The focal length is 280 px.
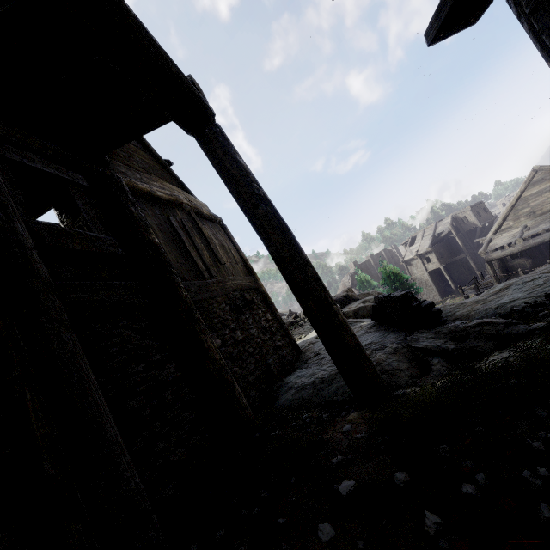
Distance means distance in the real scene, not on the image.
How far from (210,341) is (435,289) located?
43.3m

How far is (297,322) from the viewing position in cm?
1961

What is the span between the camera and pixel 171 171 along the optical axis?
25.0ft

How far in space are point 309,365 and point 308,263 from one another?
4.23 metres

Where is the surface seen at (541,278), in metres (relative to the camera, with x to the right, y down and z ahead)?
(4.80, 0.05, 4.95)

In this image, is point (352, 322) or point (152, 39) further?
point (352, 322)

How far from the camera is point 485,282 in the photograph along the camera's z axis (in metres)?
21.8

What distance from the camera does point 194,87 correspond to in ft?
11.9

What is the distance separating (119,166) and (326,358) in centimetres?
628

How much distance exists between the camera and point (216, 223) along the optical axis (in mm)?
8867

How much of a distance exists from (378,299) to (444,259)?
39.2m

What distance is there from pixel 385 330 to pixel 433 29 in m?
5.95

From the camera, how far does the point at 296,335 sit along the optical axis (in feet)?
46.4

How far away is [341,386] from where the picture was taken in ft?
14.9

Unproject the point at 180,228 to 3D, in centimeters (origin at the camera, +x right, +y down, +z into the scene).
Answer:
(-217, -108, 636)

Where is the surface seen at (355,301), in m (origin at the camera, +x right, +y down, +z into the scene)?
(5.22, 1.70, 17.88)

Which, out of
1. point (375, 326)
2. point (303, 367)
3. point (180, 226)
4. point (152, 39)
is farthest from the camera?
point (375, 326)

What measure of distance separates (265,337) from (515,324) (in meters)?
5.09

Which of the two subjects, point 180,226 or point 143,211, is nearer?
point 143,211

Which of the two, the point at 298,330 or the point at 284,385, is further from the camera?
the point at 298,330

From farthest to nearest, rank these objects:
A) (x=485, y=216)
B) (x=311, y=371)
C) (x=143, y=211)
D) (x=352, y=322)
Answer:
(x=485, y=216), (x=352, y=322), (x=311, y=371), (x=143, y=211)

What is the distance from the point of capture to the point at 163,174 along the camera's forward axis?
7.30 m

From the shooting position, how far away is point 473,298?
5844 millimetres
